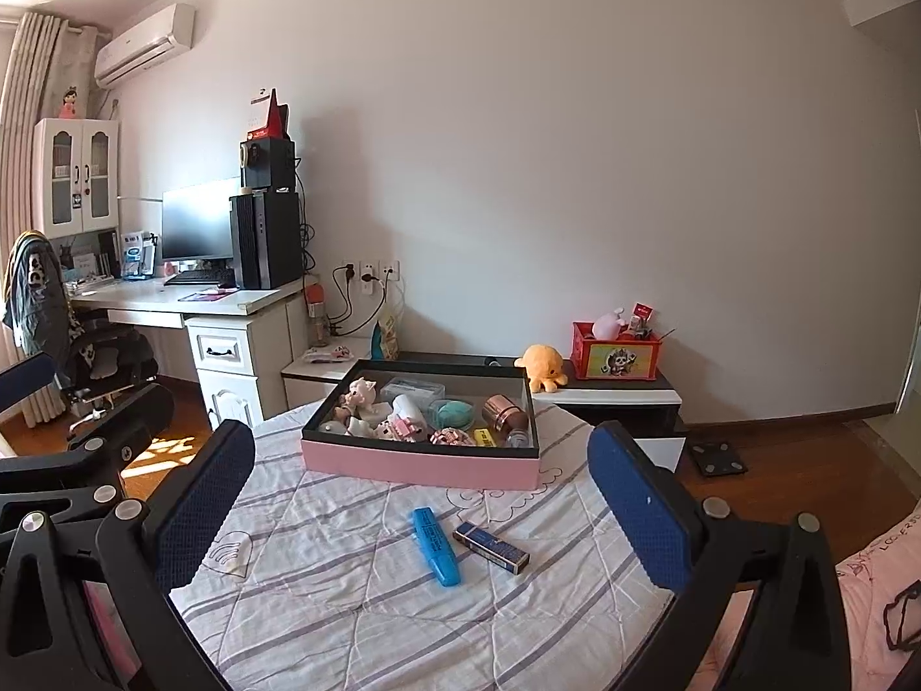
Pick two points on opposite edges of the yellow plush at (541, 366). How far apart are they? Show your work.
Actual span ≈ 18.4 cm
Endpoints: (529, 346), (556, 391)
Apparent span = √((556 - 529)² + (391 - 346)²) = 52 px
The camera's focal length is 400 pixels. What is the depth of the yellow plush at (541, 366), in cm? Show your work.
Distance = focal length × actual span / apparent span = 400 × 18.4 / 52 = 141.5 cm
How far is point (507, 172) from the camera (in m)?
1.479
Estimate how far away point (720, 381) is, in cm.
145.4
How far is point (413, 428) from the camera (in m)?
0.485
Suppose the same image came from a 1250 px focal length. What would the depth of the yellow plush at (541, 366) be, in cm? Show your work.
Distance = focal length × actual span / apparent span = 1250 × 18.4 / 52 = 442.3 cm
